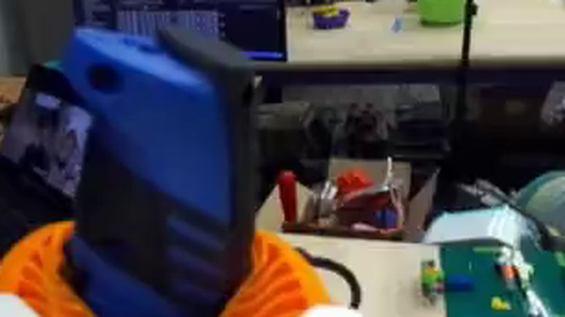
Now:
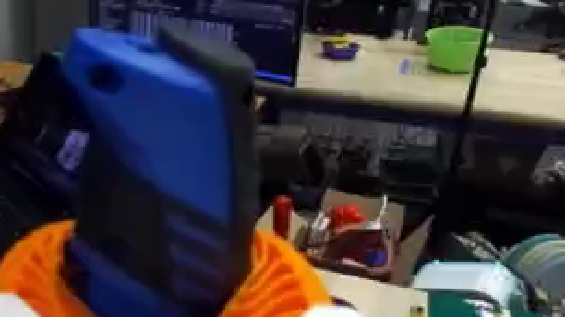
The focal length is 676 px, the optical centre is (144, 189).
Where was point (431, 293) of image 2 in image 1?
[442, 247]
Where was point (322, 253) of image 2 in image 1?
[332, 221]
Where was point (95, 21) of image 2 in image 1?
[82, 25]
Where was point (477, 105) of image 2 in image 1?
[474, 55]
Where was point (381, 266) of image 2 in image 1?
[392, 226]
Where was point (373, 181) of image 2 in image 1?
[382, 144]
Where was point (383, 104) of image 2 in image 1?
[379, 66]
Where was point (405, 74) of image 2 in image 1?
[398, 33]
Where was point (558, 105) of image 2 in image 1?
[555, 42]
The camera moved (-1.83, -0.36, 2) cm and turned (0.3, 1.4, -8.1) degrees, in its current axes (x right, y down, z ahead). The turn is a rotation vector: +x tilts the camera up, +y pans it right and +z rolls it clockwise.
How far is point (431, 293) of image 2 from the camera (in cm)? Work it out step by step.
Same point in image 1: (442, 247)
Lens distortion: small
Corrected for the turn = (442, 247) rotated by (-0.3, -1.4, 8.1) degrees = (411, 290)
Disparity in x = 411 - 431 = -20 px
Pixels from centre = 411 - 144 = 267 px
Depth = (focal length * move right - pixels from centre * move ahead) / disparity = (676 * (-1.83) - 267 * 2) / (-20) = (-1237.08 - 534) / (-20) = -1771.08 / (-20) = 88.6 cm
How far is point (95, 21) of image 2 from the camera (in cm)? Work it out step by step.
Same point in image 1: (82, 25)
Lens distortion: small
Corrected for the turn = (82, 25) rotated by (-0.3, -1.4, 8.1) degrees = (89, 20)
Disparity in x = 89 - 95 = -6 px, too small to triangulate
Depth: about 175.7 cm
